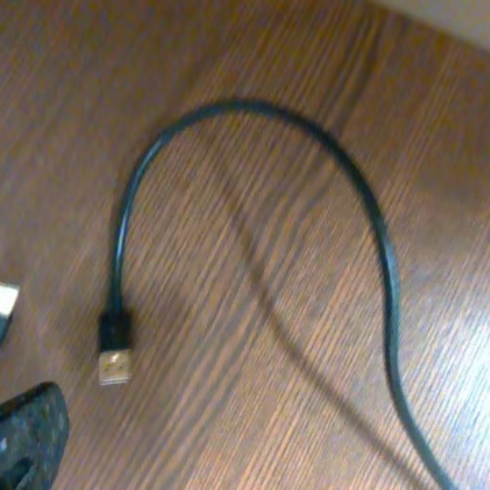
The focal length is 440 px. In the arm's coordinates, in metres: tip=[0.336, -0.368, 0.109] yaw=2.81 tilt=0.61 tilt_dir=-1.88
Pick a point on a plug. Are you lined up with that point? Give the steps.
Plug: pixel (115, 321)
Spot straight below the gripper: (285, 361)
Gap right in the picture ≈ -0.082 m
Gap up in the picture ≈ 0.017 m
Picture right, in the arm's axes = (cos(yaw), sin(yaw)) = (cos(2.81), sin(2.81)) = (-0.946, 0.326)
Picture up, in the arm's axes = (-sin(yaw), cos(yaw)) = (-0.326, -0.946)
Move = gap right × picture right + gap up × picture up = -0.082 × (-0.946, 0.326) + 0.017 × (-0.326, -0.946) = (0.072, -0.043) m
New position = tip + move = (0.336, -0.368) + (0.072, -0.043) = (0.408, -0.411) m
Distance to move = √(0.072² + (-0.043)²) = 0.084 m
Lined up (within 0.02 m)? 0.084 ≥ 0.02, so no
